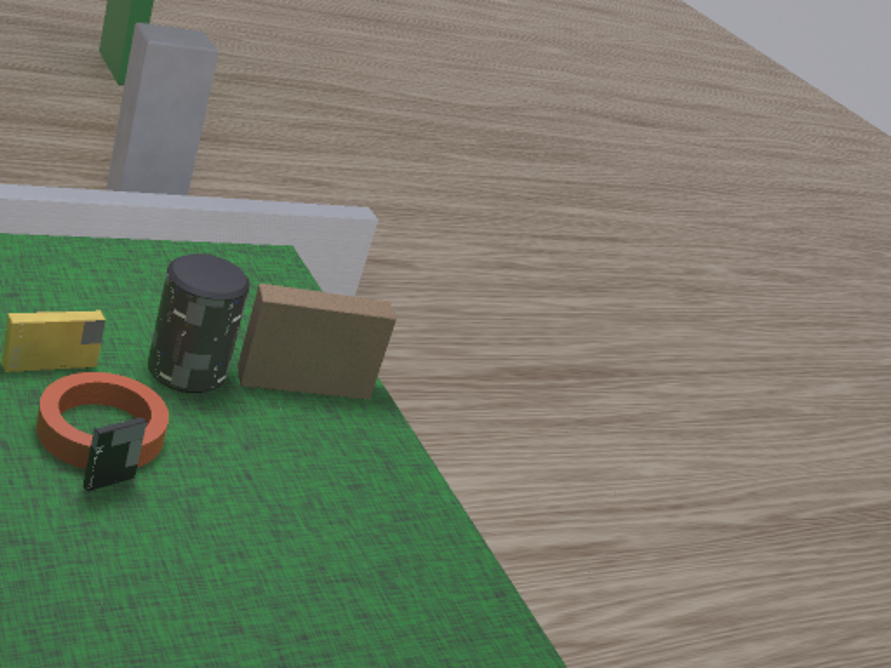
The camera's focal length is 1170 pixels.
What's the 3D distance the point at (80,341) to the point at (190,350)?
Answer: 3.8 in
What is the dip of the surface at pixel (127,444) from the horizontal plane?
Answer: 90 deg
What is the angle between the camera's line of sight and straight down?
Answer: 61 deg
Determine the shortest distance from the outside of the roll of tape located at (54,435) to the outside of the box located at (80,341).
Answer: 1.5 in
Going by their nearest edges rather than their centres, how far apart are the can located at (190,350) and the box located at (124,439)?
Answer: 4.9 in
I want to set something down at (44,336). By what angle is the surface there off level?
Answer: 90 deg
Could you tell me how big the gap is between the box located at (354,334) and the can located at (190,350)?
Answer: 0.5 in
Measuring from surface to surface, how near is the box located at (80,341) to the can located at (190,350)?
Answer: 1.8 in
